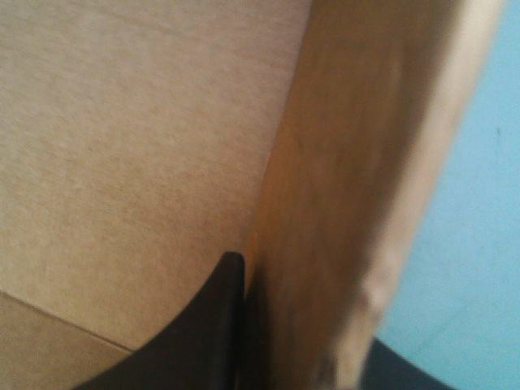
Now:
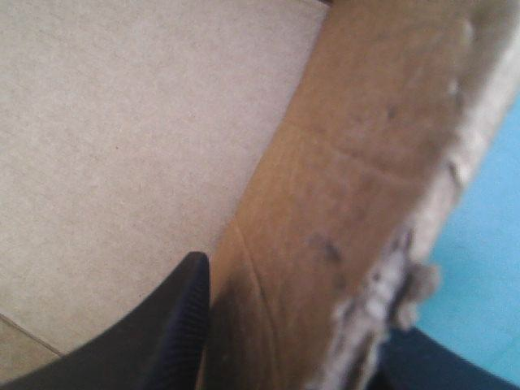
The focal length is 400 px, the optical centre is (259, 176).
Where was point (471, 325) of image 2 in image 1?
[447, 297]
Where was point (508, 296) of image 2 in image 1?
[472, 277]
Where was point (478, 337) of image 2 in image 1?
[452, 306]
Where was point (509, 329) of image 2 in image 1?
[473, 300]
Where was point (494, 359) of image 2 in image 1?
[462, 322]
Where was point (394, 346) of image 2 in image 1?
on the gripper
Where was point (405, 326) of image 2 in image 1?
on the gripper
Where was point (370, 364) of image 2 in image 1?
on the gripper
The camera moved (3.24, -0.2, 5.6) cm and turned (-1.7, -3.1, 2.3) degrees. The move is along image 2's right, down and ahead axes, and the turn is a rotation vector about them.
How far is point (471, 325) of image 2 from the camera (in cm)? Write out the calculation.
Match in image 1: (447, 297)
Lens distortion: small
Without the rotation = (447, 297) rotated by (1.7, 3.1, -2.3) degrees = (477, 279)
Shift in y = 279 - 325 = -46 px
Pixels from centre = 279 - 176 = 103 px
Depth = (focal length * move down - pixels from centre * move ahead) / shift = (400 * (-0.2) - 103 * 5.6) / (-46) = (-80 - 576.8) / (-46) = -656.8 / (-46) = 14.3 cm
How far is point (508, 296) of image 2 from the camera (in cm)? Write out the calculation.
Match in image 1: (472, 277)
Lens distortion: small
Without the rotation = (472, 277) rotated by (1.7, 3.1, -2.3) degrees = (503, 258)
Shift in y = 258 - 296 = -38 px
Pixels from centre = 258 - 176 = 82 px
Depth = (focal length * move down - pixels from centre * move ahead) / shift = (400 * (-0.2) - 82 * 5.6) / (-38) = (-80 - 459.2) / (-38) = -539.2 / (-38) = 14.2 cm
